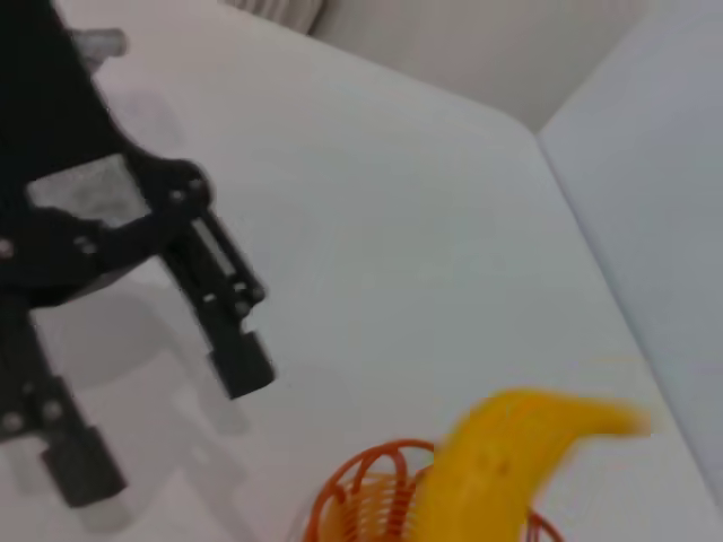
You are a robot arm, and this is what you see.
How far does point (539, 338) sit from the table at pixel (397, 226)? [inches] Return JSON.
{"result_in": 4.3}
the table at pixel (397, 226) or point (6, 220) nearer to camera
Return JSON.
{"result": "point (6, 220)"}
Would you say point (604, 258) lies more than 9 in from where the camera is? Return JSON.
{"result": true}
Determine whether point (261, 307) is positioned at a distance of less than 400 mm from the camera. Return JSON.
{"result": true}
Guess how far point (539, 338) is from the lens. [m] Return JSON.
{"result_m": 0.414}
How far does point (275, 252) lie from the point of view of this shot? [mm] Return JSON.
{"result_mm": 351}
